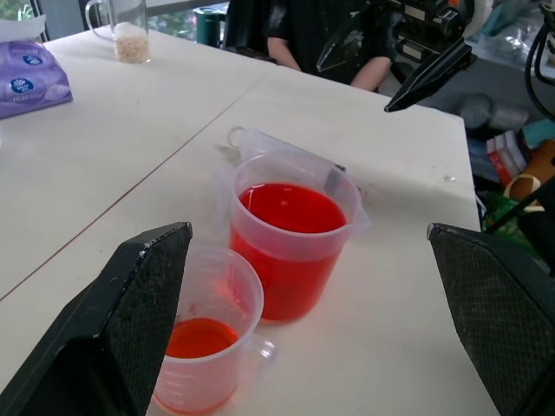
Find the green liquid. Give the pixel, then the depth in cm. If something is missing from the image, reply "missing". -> missing
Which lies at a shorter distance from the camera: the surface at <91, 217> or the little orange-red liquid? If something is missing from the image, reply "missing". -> That would be the little orange-red liquid.
